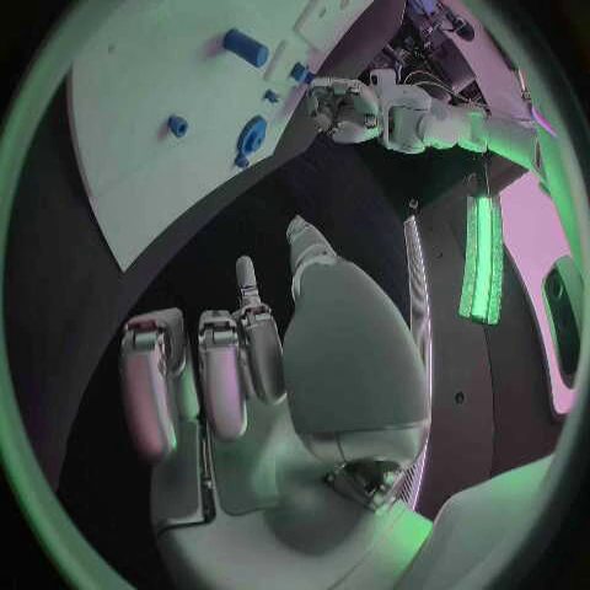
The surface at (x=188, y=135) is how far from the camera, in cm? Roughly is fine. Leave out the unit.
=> 13
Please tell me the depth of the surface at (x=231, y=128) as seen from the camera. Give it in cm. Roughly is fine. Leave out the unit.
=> 18
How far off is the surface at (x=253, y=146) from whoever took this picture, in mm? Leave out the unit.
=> 236
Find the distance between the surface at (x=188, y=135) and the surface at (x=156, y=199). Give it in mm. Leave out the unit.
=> 69
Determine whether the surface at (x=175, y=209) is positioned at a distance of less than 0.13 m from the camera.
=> no
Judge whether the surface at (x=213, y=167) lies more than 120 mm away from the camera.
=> yes
